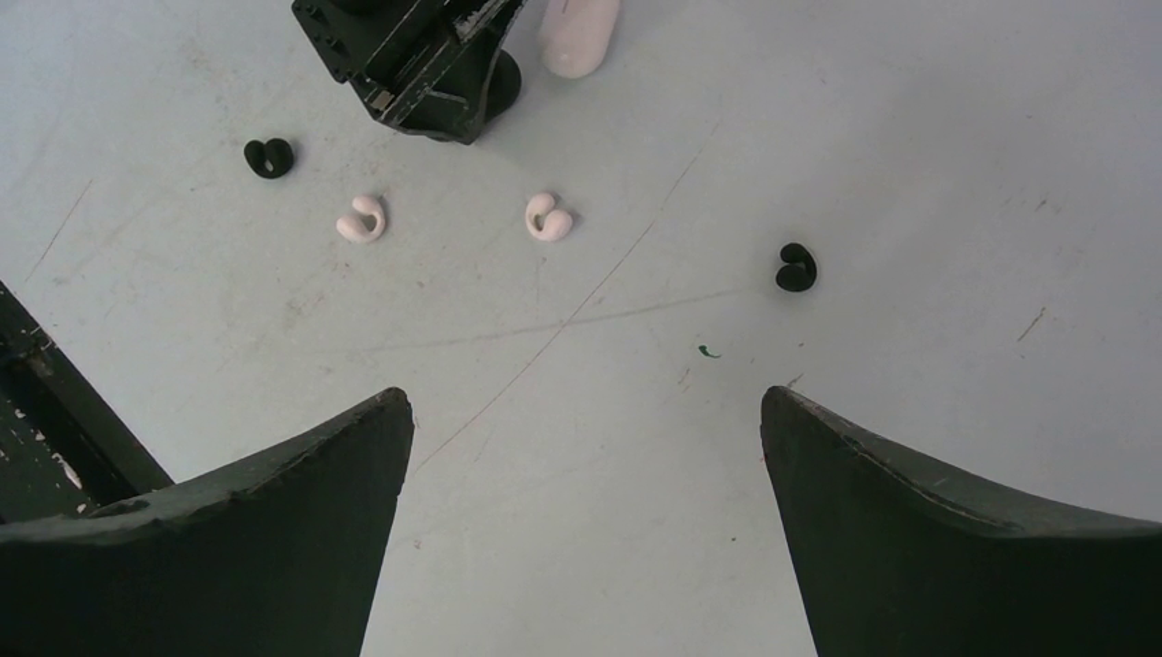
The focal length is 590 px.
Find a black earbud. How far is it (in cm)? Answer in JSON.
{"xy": [796, 277], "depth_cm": 31.8}
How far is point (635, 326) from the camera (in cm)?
32.3
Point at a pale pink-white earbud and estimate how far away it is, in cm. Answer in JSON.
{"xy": [361, 233], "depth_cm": 32.4}
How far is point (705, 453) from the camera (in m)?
0.311
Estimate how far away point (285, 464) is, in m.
0.095
